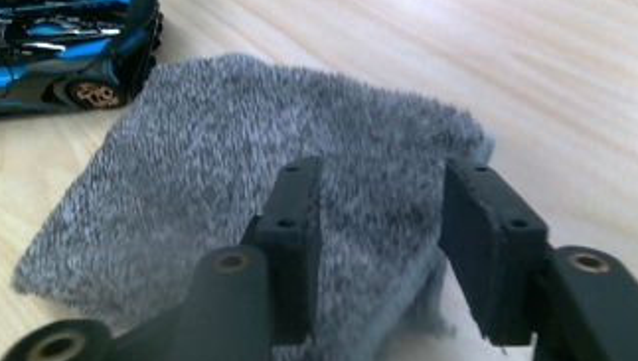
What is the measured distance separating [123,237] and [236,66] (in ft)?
0.284

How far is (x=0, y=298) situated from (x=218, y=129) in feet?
0.335

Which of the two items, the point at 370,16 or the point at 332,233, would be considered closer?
the point at 332,233

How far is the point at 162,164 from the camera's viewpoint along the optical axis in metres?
0.177

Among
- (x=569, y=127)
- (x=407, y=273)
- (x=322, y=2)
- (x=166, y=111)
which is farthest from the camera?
(x=322, y=2)

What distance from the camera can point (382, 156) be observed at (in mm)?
161

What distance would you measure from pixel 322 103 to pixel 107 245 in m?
0.098

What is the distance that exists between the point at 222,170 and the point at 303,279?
102mm

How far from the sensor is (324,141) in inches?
6.70

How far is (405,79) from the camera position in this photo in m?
0.188

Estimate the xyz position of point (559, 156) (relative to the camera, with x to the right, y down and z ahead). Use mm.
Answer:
(95, -9, 163)

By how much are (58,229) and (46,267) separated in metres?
0.016

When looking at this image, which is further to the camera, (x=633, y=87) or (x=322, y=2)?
(x=322, y=2)

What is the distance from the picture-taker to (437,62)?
190mm

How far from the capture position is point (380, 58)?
195 mm

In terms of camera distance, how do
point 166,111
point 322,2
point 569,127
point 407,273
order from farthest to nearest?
point 322,2 > point 166,111 > point 569,127 > point 407,273

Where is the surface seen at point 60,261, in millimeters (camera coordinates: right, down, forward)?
(-93, 29, 161)

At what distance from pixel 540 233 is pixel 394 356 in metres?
0.088

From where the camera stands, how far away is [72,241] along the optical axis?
167 millimetres

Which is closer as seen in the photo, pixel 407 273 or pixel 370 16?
pixel 407 273

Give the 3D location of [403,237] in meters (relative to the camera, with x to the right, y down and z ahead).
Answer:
(0.028, 0.018, 0.138)

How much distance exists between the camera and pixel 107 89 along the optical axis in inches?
7.48

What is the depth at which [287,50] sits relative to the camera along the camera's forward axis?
0.204m
